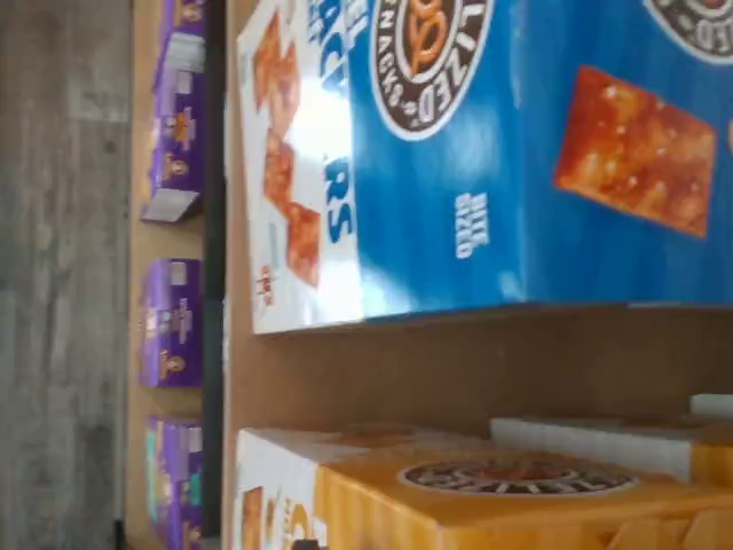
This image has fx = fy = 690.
What's the camera depth reading for the spot at pixel (83, 44)? 1003 mm
Given the spot at pixel (467, 54) and the spot at pixel (131, 84), return the one closer to the camera. The spot at pixel (467, 54)
So how far away from us is the spot at pixel (234, 311) in this picture? 317 mm
What's the distance from my viewpoint to the spot at pixel (441, 429)? 353 mm
Which one is closer up, the spot at pixel (665, 241) or the spot at pixel (531, 331)? The spot at pixel (665, 241)
Give me the direct distance from the spot at pixel (83, 44) to the spot at pixel (234, 311). 853 mm
Distance, the spot at pixel (467, 54) to the spot at pixel (665, 241)? 56 mm
